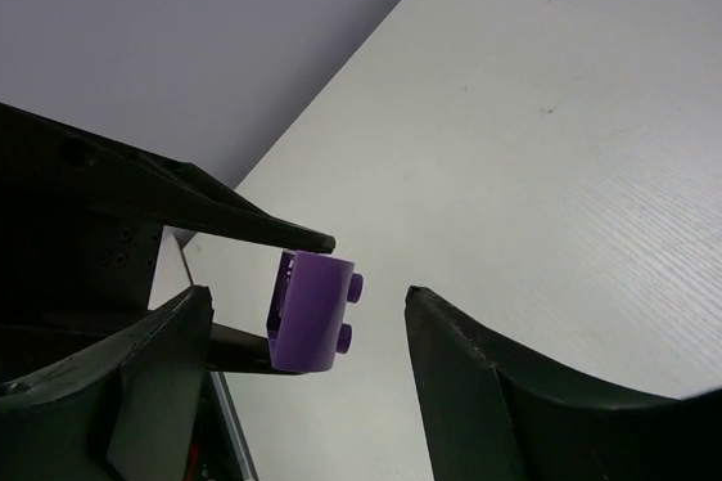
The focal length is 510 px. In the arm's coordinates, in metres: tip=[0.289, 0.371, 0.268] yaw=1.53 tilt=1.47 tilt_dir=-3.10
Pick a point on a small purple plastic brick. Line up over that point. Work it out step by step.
Small purple plastic brick: pixel (315, 288)
Spot straight below the gripper: (306, 296)
Gap right in the picture ~ 0.011 m
Gap up in the picture ~ -0.005 m
Picture right, in the arm's axes = (cos(yaw), sin(yaw)) = (cos(1.53), sin(1.53)) = (0.041, 0.999)
Picture up, in the arm's axes = (-sin(yaw), cos(yaw)) = (-0.999, 0.041)
Move = gap right * picture right + gap up * picture up = 0.011 * (0.041, 0.999) + (-0.005) * (-0.999, 0.041) = (0.005, 0.011) m
Target = tip + move = (0.289, 0.371) + (0.005, 0.011) = (0.294, 0.382) m
Distance to move = sqrt(0.005**2 + 0.011**2) = 0.012 m
Already lined up (within 0.02 m)? 0.012 < 0.02, so yes
